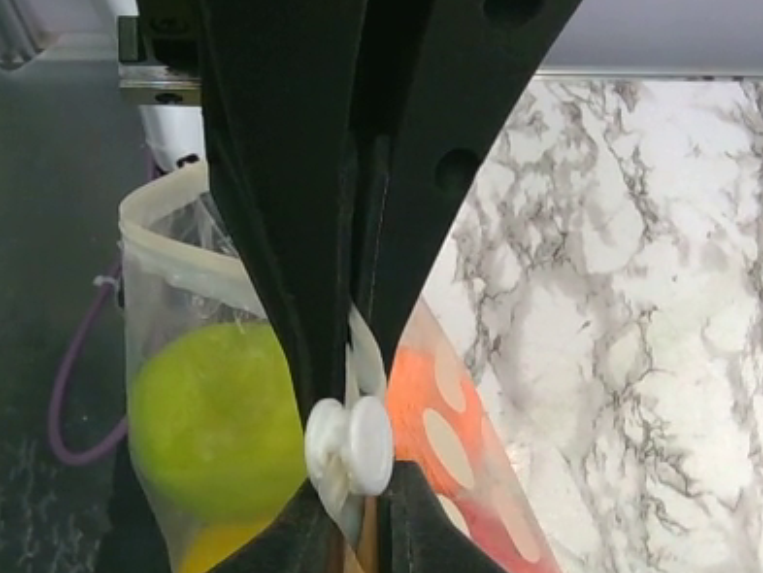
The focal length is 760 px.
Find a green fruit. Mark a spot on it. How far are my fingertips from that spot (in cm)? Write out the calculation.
Where the fingertips would meet: pixel (372, 478), depth ~ 14.9 cm
Green fruit: pixel (216, 439), depth ~ 23.0 cm
Ahead = object depth - fingertip depth = 23.0 - 14.9 = 8.1 cm
Right of the fingertips ~ -5.0 cm
Down from the fingertips ~ -0.1 cm
Total distance = sqrt(ahead**2 + right**2 + down**2) = sqrt(8.1**2 + (-5.0)**2 + (-0.1)**2) = 9.5 cm
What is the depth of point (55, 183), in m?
0.63
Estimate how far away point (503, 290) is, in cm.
57.6
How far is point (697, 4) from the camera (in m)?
0.68
